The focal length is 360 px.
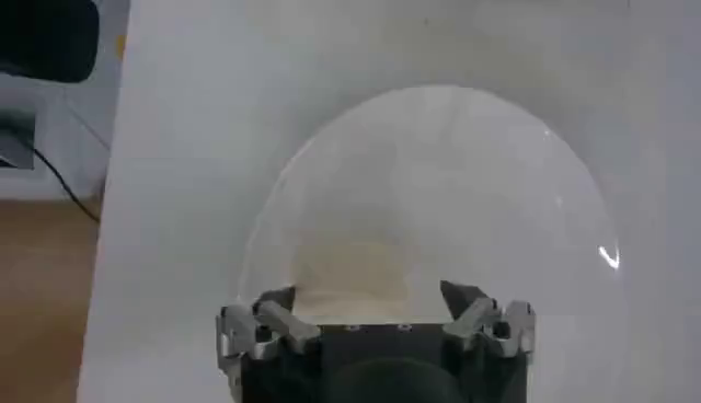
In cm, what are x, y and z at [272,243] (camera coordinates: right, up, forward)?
(-5.4, -2.5, 24.1)

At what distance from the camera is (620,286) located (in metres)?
0.317

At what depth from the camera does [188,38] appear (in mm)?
242

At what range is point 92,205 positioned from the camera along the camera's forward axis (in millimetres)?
781

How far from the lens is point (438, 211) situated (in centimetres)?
28.0

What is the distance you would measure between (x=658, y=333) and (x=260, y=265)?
0.376m

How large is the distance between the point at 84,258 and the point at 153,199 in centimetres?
79.2

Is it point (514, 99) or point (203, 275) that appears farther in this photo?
point (514, 99)

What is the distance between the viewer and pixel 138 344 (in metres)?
0.221

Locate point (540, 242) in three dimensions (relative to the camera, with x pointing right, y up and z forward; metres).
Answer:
(0.159, -0.030, 0.301)

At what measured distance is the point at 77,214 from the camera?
811mm

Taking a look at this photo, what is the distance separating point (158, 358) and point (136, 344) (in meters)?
0.016

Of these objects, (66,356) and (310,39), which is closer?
(310,39)

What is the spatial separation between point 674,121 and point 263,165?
0.409 metres

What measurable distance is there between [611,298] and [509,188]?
0.140 meters

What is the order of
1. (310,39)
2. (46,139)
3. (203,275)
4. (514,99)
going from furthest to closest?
(46,139) → (514,99) → (310,39) → (203,275)

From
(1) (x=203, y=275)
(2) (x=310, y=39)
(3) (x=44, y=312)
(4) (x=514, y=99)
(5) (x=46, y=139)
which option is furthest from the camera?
(3) (x=44, y=312)

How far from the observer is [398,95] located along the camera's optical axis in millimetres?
270

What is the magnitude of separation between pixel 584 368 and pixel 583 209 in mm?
137

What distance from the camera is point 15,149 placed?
0.629 m

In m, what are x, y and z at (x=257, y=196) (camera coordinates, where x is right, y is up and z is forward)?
(-0.066, 0.007, 0.247)

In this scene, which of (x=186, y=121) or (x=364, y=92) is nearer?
(x=186, y=121)

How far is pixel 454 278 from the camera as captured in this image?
0.279 meters
